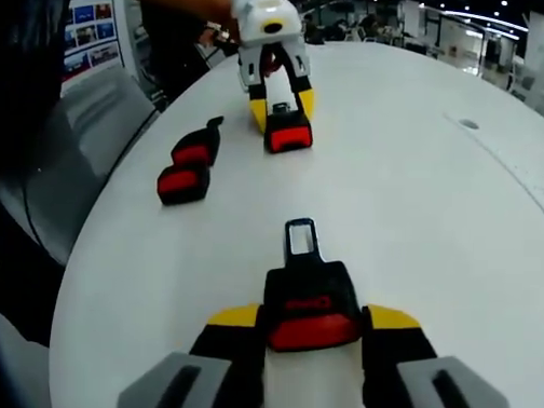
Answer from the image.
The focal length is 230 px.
depth from camera for point (420, 83)
[centimeters] Roughly is fine. 43 centimeters.
Would you say point (226, 223) lies more than 11 centimeters from where the camera is? Yes.
Point (119, 291) and point (226, 223): distance? [centimeters] Roughly is fine. 12 centimeters.
Would you say point (309, 46) or point (119, 291) is farther from the camera? Point (309, 46).
Can you tell how far point (399, 228) is from the camera? [centimeters] Roughly is fine. 16 centimeters.
